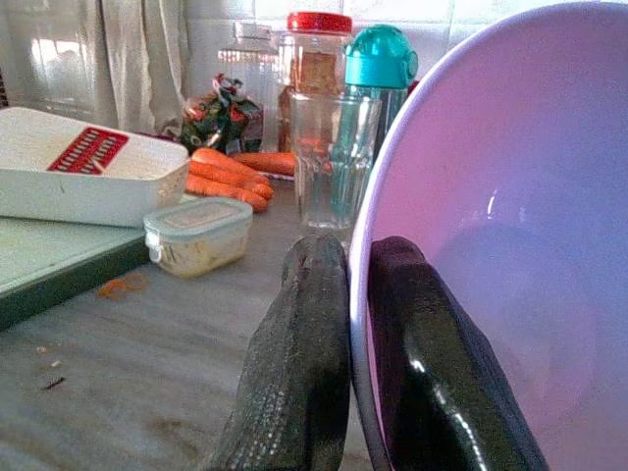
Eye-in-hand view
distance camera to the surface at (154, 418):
197mm.
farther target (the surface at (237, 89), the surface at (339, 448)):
The surface at (237, 89).
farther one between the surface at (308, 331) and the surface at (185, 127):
The surface at (185, 127).
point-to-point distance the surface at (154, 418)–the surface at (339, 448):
167mm.
